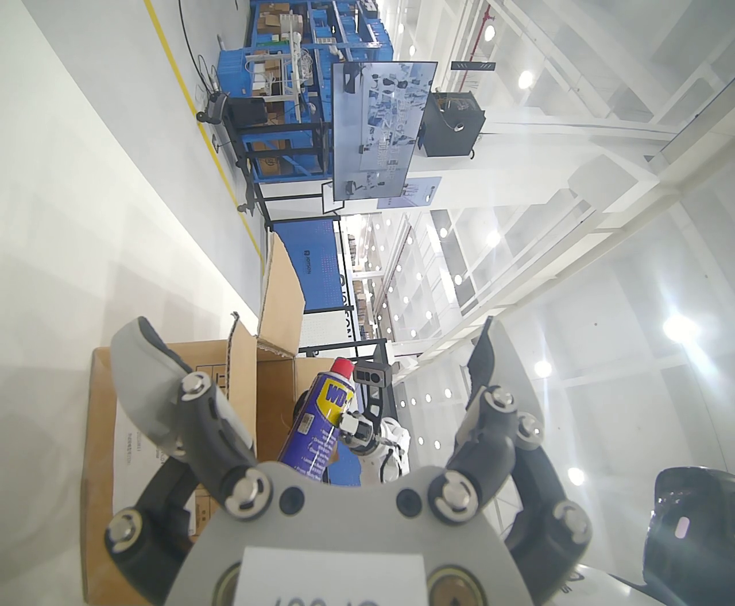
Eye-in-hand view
Looking at the spot at (269, 91) and the spot at (416, 420), the camera sits closer to the spot at (269, 91).
The spot at (469, 169) appears at a camera distance of 3.2 metres.
From where the picture was taken, the spot at (360, 46) is about 3.0 metres away.
As far as I can tell, the spot at (67, 492) is 0.2 metres from the camera.
In camera coordinates, the spot at (358, 88) has a depth of 2.1 metres.
Relative to the camera, the spot at (508, 97) sits at a depth of 3.6 metres.
